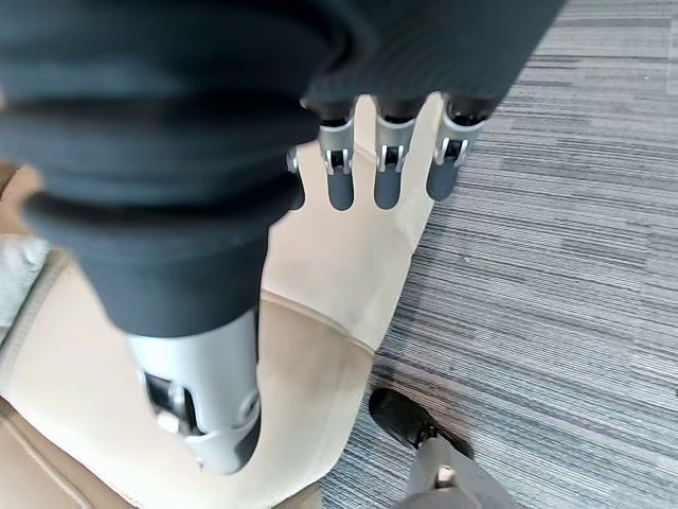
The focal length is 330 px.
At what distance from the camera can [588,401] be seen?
0.527m

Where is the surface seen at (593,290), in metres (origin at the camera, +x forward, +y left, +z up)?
(0.570, -0.458, -0.034)

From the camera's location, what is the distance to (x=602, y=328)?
1.804 feet

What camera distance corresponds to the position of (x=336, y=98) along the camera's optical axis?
74 millimetres

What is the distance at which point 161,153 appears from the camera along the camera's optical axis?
0.047 metres

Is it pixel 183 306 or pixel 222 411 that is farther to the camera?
pixel 222 411

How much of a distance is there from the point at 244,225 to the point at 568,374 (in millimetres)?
659

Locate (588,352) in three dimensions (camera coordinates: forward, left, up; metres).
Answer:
(0.545, -0.430, -0.134)

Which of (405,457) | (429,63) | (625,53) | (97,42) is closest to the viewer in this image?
(97,42)

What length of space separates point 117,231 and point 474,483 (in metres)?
0.417

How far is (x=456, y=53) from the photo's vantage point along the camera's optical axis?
0.204 ft

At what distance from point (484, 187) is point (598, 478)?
1.708 ft

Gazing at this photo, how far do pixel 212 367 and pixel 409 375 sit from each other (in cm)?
58.6

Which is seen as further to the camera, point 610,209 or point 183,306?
point 610,209

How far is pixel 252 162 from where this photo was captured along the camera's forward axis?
56mm

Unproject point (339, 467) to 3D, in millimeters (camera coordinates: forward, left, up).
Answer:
(606, -29, -356)

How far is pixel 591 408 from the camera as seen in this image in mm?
523

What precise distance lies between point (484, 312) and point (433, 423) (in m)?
0.215

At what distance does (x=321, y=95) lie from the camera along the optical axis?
0.073 metres

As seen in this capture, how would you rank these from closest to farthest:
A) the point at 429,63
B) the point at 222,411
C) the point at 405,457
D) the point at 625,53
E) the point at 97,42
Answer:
the point at 97,42 < the point at 429,63 < the point at 222,411 < the point at 405,457 < the point at 625,53

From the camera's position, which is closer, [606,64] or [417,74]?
[417,74]

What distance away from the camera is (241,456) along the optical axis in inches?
4.11

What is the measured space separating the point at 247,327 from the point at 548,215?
70.9cm
